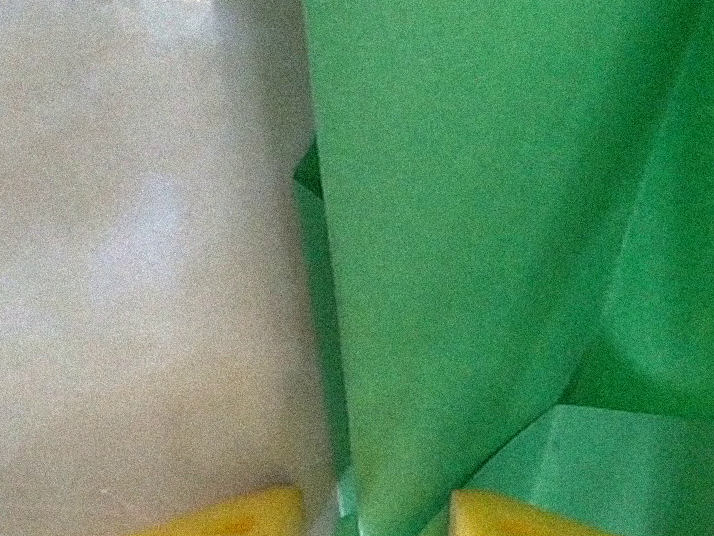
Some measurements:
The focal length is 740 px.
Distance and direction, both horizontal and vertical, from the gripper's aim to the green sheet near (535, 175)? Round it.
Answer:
Right by 2 centimetres, then up by 4 centimetres
